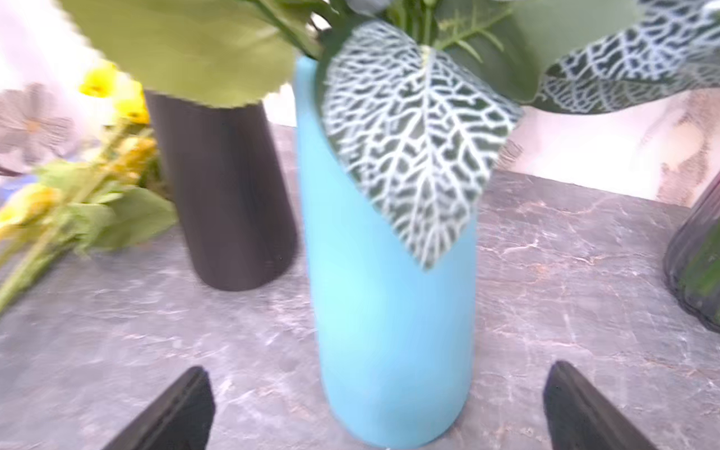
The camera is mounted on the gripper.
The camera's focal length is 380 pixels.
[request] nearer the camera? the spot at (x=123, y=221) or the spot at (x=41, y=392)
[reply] the spot at (x=41, y=392)
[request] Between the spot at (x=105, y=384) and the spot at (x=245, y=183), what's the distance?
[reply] 17cm
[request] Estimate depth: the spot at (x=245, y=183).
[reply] 28cm
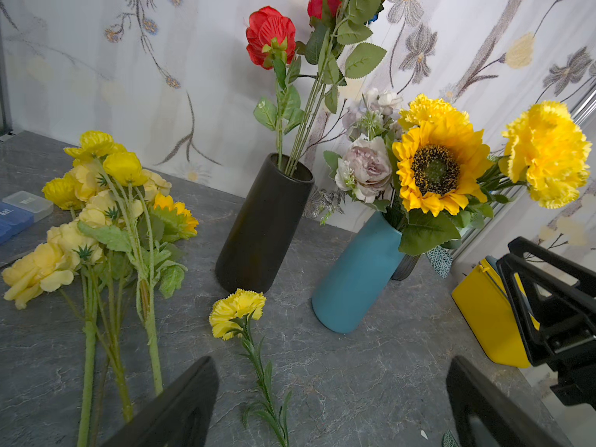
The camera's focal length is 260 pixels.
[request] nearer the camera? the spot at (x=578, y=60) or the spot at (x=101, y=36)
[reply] the spot at (x=101, y=36)
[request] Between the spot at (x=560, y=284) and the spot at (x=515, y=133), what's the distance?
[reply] 11cm
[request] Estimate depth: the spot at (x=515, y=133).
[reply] 17cm
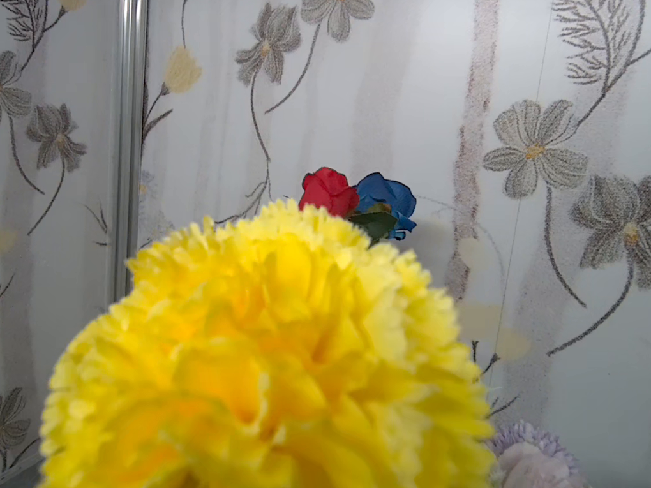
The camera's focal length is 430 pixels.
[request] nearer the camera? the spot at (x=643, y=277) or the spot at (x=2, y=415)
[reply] the spot at (x=643, y=277)
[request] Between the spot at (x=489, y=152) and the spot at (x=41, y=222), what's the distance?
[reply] 63cm
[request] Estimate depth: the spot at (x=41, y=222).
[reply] 61cm
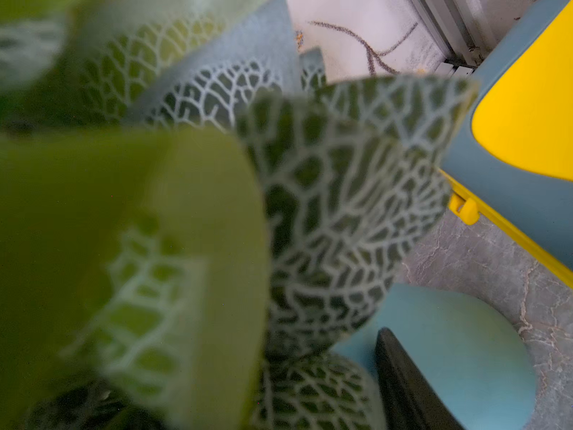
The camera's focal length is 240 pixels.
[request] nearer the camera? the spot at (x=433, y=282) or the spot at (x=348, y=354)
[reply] the spot at (x=348, y=354)
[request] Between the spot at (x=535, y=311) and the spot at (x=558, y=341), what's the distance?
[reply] 2cm
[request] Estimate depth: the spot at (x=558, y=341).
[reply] 16cm
